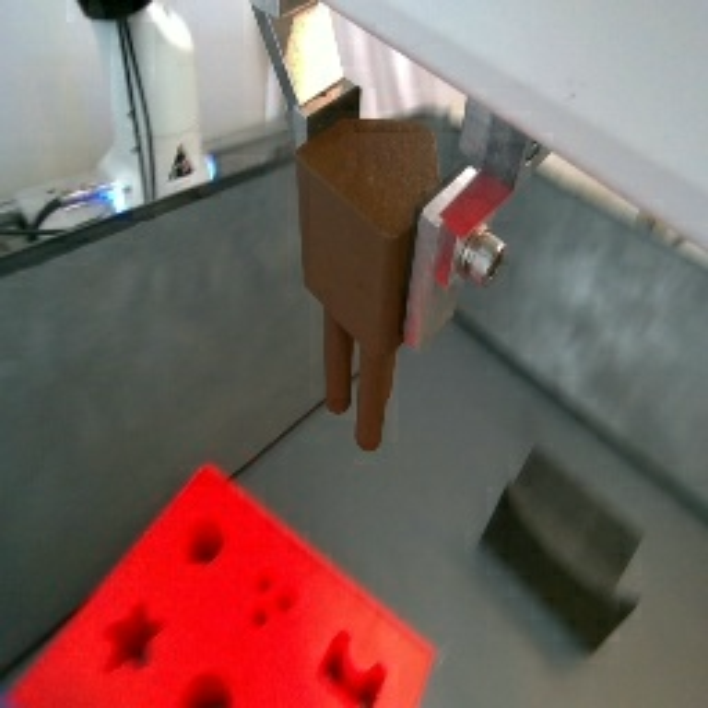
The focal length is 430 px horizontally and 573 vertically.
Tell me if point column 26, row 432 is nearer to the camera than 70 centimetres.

yes

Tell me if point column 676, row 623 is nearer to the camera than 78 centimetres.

yes

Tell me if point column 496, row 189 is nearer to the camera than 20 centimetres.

yes

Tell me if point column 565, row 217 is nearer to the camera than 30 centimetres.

no

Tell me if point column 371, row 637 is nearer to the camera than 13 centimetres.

no

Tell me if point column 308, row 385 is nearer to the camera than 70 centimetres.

yes

